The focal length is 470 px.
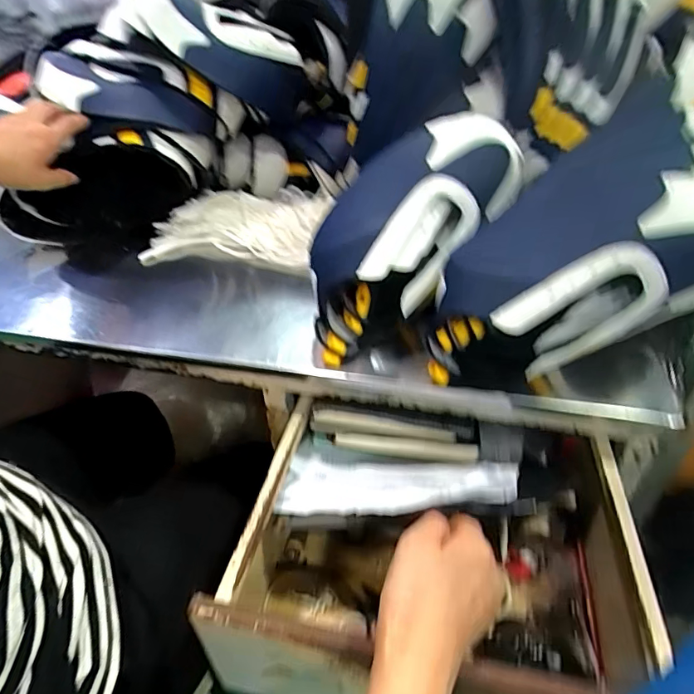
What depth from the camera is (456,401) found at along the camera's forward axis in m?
0.426

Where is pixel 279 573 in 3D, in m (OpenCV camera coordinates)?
(-0.067, 0.223, 0.459)

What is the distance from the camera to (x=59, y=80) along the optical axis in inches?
22.86

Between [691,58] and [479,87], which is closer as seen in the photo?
[479,87]

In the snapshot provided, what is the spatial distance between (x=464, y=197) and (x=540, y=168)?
4.31 inches

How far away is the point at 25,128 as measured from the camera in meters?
0.523

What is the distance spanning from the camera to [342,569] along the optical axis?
46.3 cm

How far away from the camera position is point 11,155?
50.7 cm

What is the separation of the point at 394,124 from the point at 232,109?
0.733ft

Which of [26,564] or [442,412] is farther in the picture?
[442,412]

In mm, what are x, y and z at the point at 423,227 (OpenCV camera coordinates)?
(70, -109, 427)

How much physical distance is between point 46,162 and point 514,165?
507mm

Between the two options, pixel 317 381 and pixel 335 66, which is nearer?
pixel 317 381

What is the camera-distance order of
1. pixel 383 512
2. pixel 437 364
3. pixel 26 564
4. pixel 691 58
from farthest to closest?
pixel 691 58
pixel 437 364
pixel 383 512
pixel 26 564

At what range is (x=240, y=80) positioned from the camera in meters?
0.606

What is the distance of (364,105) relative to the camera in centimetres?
51.9

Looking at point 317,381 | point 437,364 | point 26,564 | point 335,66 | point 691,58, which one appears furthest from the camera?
point 335,66

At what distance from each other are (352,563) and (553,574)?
194 mm

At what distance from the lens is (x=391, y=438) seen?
0.452 m

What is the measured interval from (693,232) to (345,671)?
0.386 m

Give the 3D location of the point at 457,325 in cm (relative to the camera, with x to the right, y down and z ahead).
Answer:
(9.6, -1.9, 40.3)

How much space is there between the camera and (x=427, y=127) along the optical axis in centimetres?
43.1

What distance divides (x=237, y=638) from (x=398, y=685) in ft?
0.440
